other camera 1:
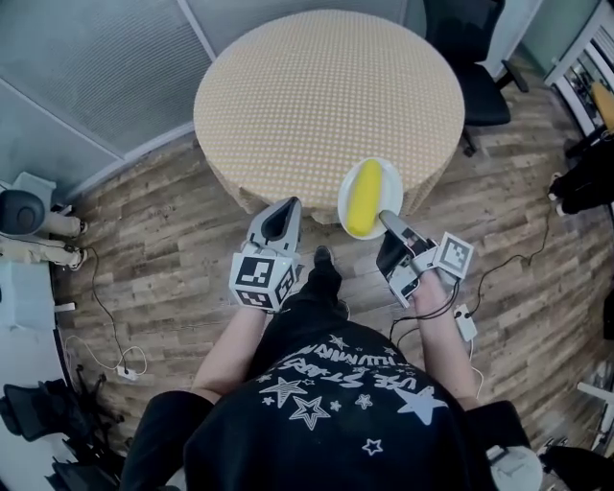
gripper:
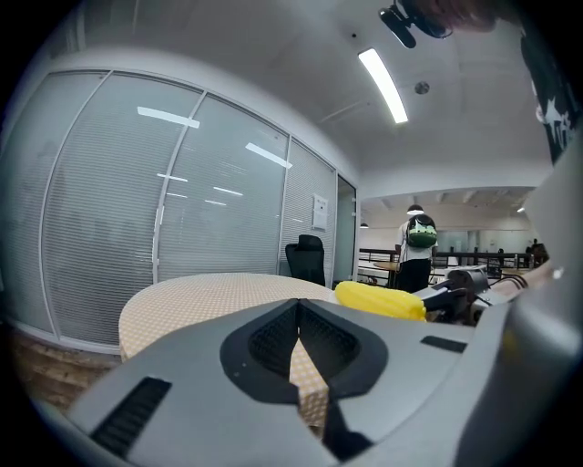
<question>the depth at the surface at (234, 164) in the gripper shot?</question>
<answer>Roughly 1.08 meters.</answer>
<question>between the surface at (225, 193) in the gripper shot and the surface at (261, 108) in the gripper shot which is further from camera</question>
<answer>The surface at (261, 108) in the gripper shot.</answer>
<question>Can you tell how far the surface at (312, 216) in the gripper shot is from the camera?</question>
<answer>Roughly 1.77 meters.</answer>
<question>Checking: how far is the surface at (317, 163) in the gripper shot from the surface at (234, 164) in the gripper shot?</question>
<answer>Roughly 1.24 meters.</answer>
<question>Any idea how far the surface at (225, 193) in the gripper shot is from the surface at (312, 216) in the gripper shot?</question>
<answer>Roughly 1.09 meters.</answer>
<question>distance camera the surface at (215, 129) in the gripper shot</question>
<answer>Roughly 0.94 meters.</answer>
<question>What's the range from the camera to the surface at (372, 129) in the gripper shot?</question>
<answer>Roughly 2.15 meters.</answer>
